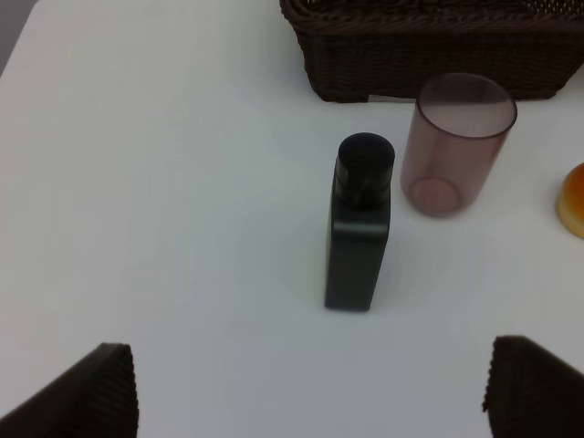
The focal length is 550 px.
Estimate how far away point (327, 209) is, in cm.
43.8
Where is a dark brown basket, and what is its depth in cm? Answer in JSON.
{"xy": [366, 47], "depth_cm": 44.5}
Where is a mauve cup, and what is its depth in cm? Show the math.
Location: (465, 116)
Edge pixels: (416, 208), (482, 76)
Size in pixels = √((482 − 416)² + (208 − 76)²) = 148 px
Real size ≈ 10.7 cm
Depth = focal length × real size / size in pixels = 550 × 10.7 / 148 = 39.8 cm
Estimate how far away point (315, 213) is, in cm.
43.6
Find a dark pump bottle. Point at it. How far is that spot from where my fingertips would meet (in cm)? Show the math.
Where the fingertips would meet: at (311, 356), depth ≈ 12.4 cm
Dark pump bottle: at (361, 182), depth ≈ 29.8 cm
Forward = object depth − fingertip depth = 29.8 − 12.4 = 17.4 cm
Right of the fingertips ≈ 3.2 cm
Down from the fingertips ≈ -5.2 cm
Straight-line distance = √(forward² + right² + down²) = √(17.4² + 3.2² + (-5.2)²) = 18.4 cm
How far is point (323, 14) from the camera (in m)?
0.426
